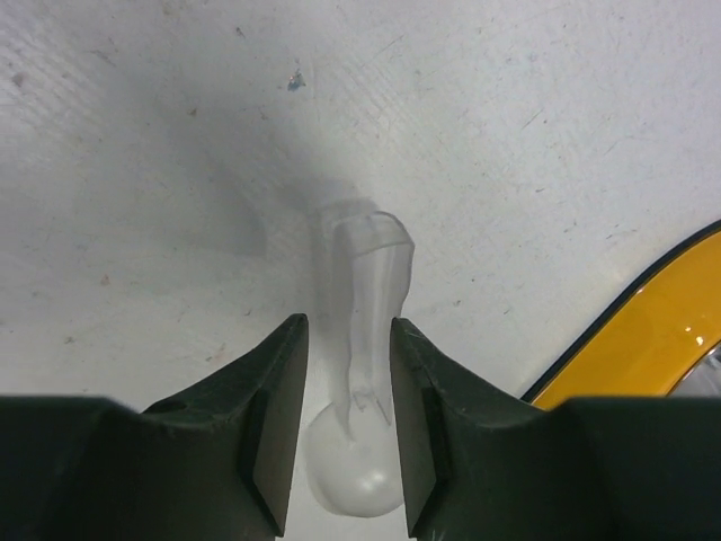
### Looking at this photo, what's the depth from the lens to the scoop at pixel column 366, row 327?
20 centimetres

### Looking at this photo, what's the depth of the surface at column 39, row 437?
3 centimetres

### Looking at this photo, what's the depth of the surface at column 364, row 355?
21 centimetres

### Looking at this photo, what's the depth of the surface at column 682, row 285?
27 centimetres

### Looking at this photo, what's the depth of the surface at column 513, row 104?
17 centimetres

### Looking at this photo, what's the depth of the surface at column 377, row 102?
15 centimetres

